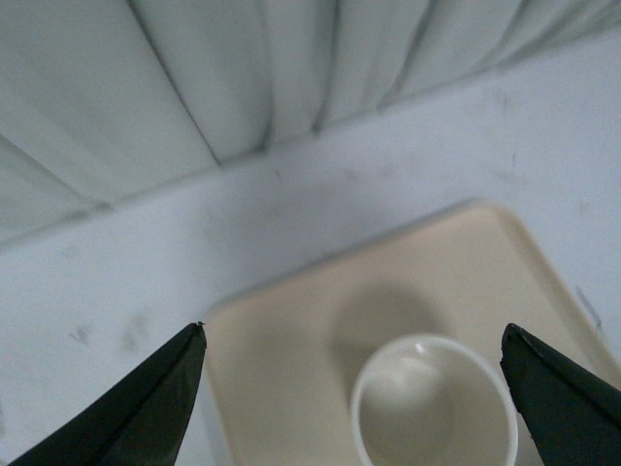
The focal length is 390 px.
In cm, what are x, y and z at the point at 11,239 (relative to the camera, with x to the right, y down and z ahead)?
(-26.8, 0.1, 34.4)

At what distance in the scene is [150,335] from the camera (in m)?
0.315

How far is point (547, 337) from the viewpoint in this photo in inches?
11.94

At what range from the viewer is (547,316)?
0.309 meters

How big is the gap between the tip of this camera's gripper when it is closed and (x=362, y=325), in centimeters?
22.0

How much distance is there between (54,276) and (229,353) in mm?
173

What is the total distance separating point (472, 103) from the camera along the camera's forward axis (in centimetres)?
40.0

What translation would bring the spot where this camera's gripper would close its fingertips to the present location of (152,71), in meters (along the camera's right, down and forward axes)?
(-0.101, -0.119, 0.123)

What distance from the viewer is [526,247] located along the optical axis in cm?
33.3

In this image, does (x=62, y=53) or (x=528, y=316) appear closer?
(x=62, y=53)

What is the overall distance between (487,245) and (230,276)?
0.737ft

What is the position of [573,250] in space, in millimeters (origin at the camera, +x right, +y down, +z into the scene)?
(227, 11, 330)

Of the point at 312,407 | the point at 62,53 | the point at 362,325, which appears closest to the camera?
the point at 62,53

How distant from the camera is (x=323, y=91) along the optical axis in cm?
31.3

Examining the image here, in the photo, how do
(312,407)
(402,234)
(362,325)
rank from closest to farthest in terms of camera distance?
1. (312,407)
2. (362,325)
3. (402,234)

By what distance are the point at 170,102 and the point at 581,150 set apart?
374 mm

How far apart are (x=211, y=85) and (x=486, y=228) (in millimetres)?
256

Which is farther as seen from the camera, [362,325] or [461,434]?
[362,325]

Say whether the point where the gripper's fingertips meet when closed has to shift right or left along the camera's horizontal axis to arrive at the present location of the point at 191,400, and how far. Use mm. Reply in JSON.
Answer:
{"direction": "left", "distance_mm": 37}

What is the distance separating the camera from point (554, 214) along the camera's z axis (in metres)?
0.345

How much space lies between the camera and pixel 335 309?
1.048 feet

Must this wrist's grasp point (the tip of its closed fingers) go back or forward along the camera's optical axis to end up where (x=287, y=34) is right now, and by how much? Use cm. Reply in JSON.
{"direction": "forward", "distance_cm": 13.4}

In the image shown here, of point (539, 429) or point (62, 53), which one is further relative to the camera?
point (62, 53)

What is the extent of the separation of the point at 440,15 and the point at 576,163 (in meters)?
0.207

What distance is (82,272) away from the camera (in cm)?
33.8

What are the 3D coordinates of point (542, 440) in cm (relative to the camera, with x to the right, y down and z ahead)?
(5.2, 4.5, 8.5)

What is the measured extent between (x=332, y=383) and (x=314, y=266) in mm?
95
